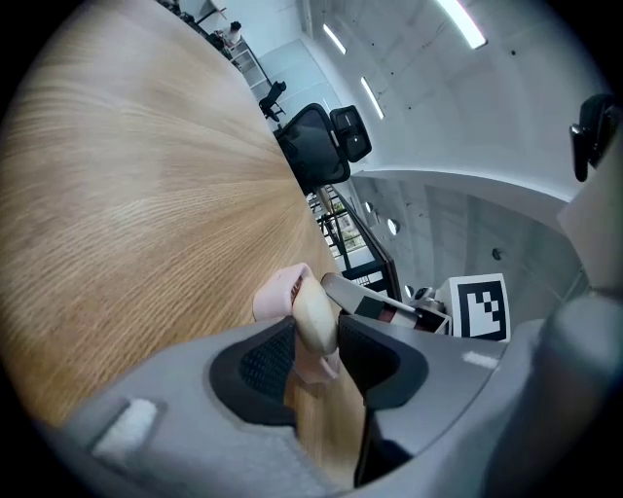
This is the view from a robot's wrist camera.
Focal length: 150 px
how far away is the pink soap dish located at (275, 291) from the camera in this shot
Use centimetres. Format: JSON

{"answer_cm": 11.8}

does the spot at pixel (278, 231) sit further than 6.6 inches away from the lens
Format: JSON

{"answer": true}

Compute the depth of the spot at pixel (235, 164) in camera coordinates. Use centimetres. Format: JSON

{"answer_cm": 15.6}

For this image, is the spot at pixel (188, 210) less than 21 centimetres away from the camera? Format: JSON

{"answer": true}

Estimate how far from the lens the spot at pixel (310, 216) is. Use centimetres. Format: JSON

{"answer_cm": 45.9}

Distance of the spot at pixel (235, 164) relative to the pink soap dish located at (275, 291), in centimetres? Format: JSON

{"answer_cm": 15.8}

